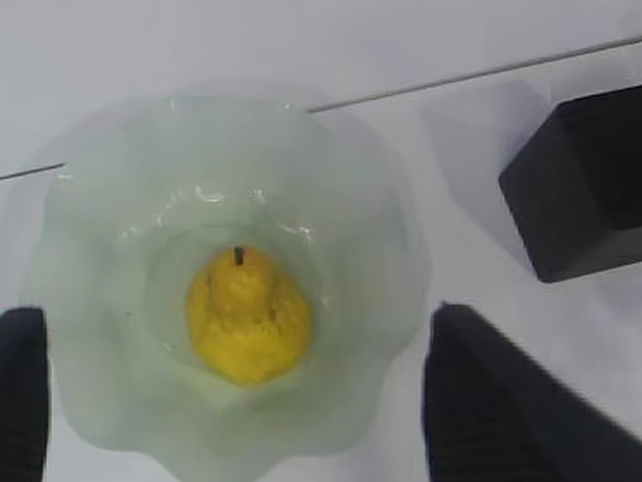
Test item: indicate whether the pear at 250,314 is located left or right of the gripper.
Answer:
right
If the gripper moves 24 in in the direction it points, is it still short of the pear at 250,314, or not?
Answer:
No.
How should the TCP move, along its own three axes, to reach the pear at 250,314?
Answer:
Right: 0.4 in; down: 6.5 in; forward: 10.9 in.
